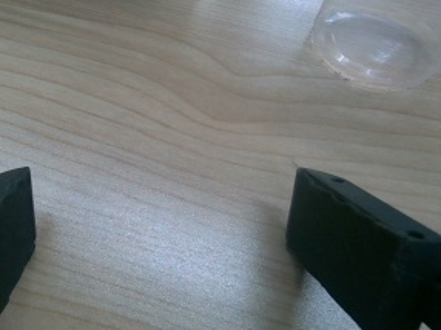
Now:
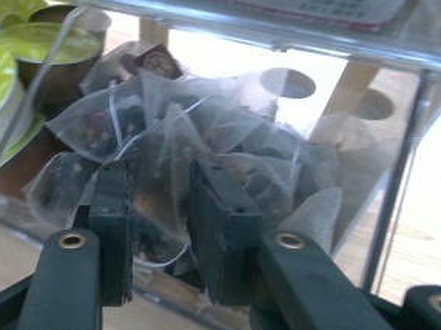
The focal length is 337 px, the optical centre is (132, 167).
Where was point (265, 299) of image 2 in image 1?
on the gripper
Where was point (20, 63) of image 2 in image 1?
out of view
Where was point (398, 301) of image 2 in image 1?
out of view
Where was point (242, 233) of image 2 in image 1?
on the gripper
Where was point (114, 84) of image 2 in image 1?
out of view
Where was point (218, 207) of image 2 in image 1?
on the gripper
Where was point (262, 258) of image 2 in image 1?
on the gripper
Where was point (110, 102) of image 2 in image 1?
out of view
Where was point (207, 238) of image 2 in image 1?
on the gripper
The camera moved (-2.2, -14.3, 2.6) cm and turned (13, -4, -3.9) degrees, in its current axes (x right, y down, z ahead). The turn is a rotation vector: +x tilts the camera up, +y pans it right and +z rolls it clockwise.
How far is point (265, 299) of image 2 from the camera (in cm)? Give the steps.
Same point in image 1: it moves with the camera, so can't triangulate
Depth by eye ≈ 7.0 cm
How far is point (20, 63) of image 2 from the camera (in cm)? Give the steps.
Same point in image 1: out of view, so can't triangulate
Depth by eye ≈ 15.4 cm
